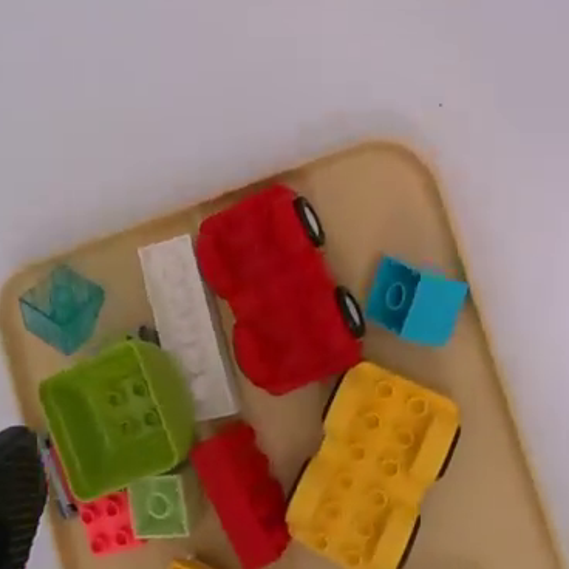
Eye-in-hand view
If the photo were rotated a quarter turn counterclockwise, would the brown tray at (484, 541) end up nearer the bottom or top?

top

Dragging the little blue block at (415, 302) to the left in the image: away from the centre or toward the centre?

toward the centre

